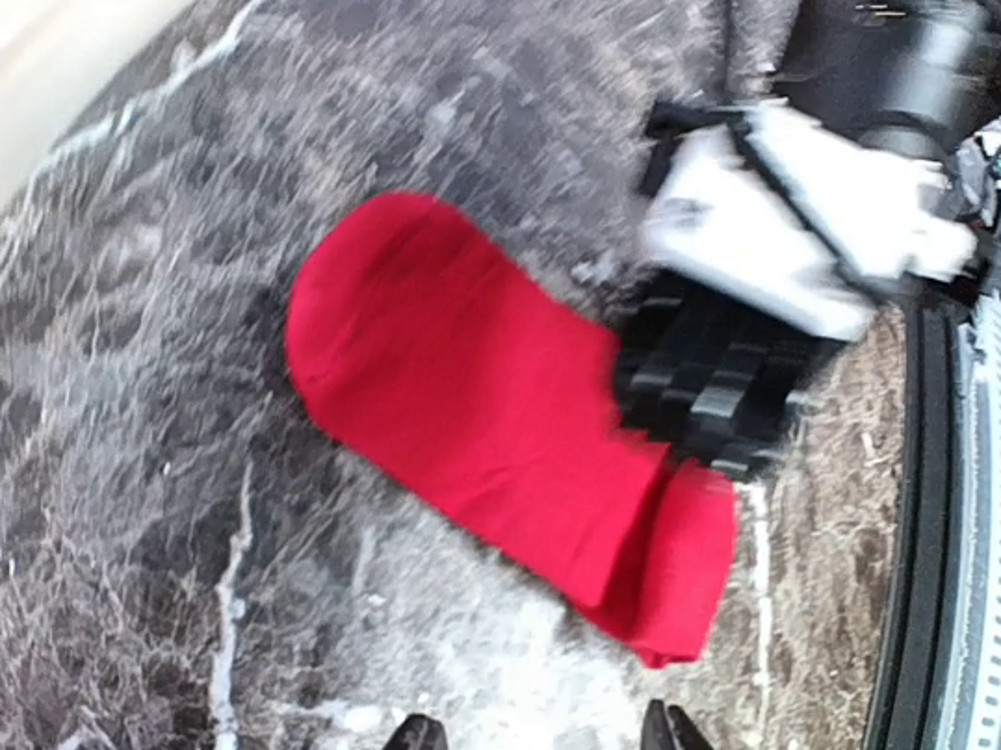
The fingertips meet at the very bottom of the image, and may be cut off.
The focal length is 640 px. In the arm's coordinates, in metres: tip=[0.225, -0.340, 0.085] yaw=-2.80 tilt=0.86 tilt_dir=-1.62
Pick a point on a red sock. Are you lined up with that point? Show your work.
Red sock: at (437, 361)
Going straight down, the gripper lands at: (428, 692)
Offset right in the picture ≈ -0.002 m
Offset up in the picture ≈ 0.089 m
Picture right, in the arm's axes = (cos(yaw), sin(yaw)) = (cos(-2.80), sin(-2.80)) = (-0.942, -0.335)
Picture up, in the arm's axes = (-sin(yaw), cos(yaw)) = (0.335, -0.942)
Move = offset right × picture right + offset up × picture up = -0.002 × (-0.942, -0.335) + 0.089 × (0.335, -0.942) = (0.032, -0.083) m
New position = tip + move = (0.225, -0.340) + (0.032, -0.083) = (0.257, -0.423) m
Length of the move = √(0.032² + (-0.083)²) = 0.089 m
Lined up (within 0.02 m)? 0.089 ≥ 0.02, so no
